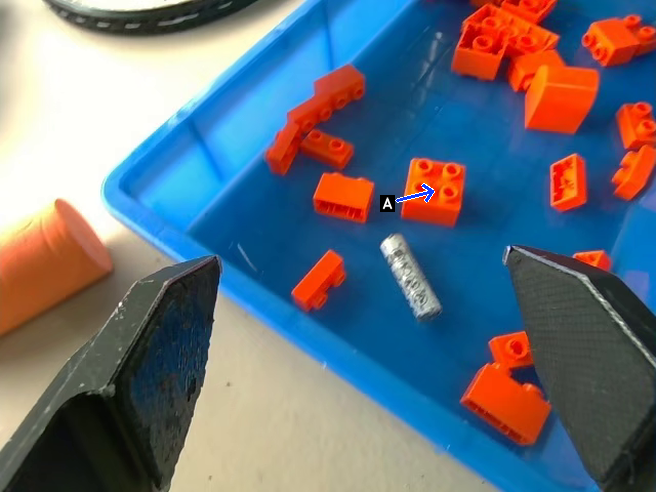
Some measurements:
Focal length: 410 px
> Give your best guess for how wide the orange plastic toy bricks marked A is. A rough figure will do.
3 centimeters
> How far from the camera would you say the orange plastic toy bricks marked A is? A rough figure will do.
22 centimeters
